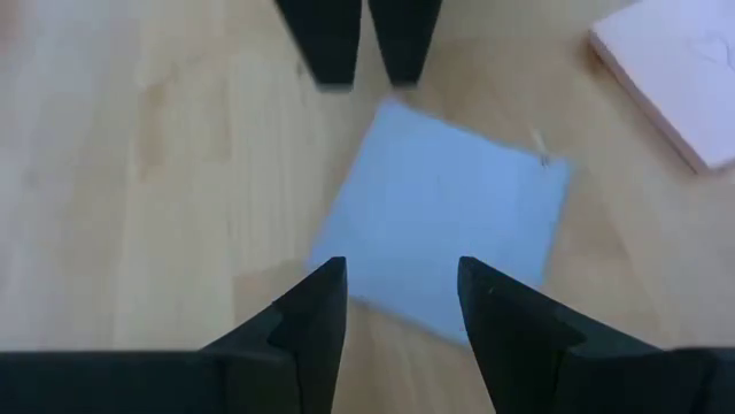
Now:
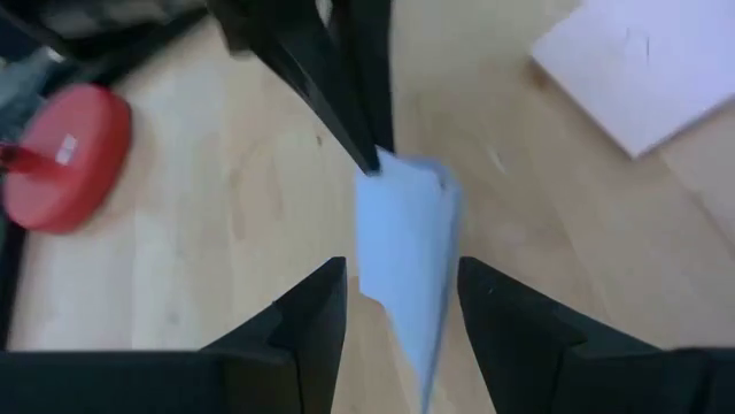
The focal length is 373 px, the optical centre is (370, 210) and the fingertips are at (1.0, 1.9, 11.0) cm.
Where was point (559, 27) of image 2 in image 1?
[630, 11]
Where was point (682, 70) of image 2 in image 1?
out of view
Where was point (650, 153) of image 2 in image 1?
[722, 170]
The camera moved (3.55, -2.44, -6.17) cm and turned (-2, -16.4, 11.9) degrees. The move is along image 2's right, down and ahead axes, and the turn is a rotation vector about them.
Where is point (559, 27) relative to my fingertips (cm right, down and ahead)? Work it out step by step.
Same point in image 1: (630, 11)
Lens distortion: small
With the camera's turn undone = (630, 11) rotated by (2, 16.4, -11.9) degrees = (773, -146)
Parallax in x = 773 − 559 = 214 px
Pixels from centre = 773 − 370 = 403 px
Depth = (focal length × move right − pixels from centre × move ahead) ÷ parallax = (373 × 3.55 − 403 × (-6.17)) ÷ 214 = (1324.15 − (-2486.51)) ÷ 214 = 3810.66 ÷ 214 = 17.8 cm
Right of the camera ≈ 9.2 cm
Down from the camera ≈ -8.8 cm
From the fingertips = (right, down, depth) − fingertips = (9.2, -8.8, 17.8) − (1.0, 1.9, 11.0) = (8.2, -10.7, 6.8) cm
Would closing now pinch that exact spot? no
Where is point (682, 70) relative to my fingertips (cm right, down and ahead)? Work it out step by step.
Same point in image 1: out of view, so can't triangulate
Depth by eye ≈ 15.0 cm
Right of the camera ≈ 12.7 cm
Down from the camera ≈ -5.7 cm
From the fingertips = (right, down, depth) − fingertips = (12.7, -5.7, 15.0) − (1.0, 1.9, 11.0) = (11.7, -7.6, 4.0) cm
Would closing now pinch that exact spot? no
